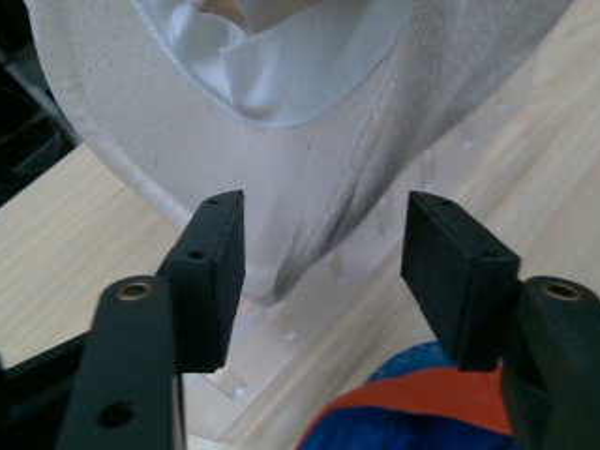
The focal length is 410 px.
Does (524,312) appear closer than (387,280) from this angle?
Yes

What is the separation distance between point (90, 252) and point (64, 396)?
12.05 inches

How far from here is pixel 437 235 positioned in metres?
0.093

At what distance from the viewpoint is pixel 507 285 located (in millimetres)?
80

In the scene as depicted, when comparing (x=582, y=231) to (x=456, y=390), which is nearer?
(x=456, y=390)

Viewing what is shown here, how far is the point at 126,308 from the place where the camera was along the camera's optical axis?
68 mm

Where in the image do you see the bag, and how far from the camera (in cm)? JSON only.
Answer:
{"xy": [184, 120], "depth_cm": 18.6}

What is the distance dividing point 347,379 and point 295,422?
36 mm

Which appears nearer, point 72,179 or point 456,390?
point 456,390

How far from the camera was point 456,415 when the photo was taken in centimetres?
15.5

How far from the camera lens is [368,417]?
0.562 ft

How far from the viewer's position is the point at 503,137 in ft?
0.914

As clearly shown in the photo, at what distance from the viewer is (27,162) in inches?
72.75

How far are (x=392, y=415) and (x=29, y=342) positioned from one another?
0.275 m

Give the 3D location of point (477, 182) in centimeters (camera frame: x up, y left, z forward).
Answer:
(2.8, -11.6, 26.6)

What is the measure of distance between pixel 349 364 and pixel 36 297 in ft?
0.863

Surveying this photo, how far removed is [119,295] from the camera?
0.236 ft

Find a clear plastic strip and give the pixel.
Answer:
(278, 325)

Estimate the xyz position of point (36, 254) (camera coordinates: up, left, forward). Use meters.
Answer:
(-0.026, 0.233, 0.358)
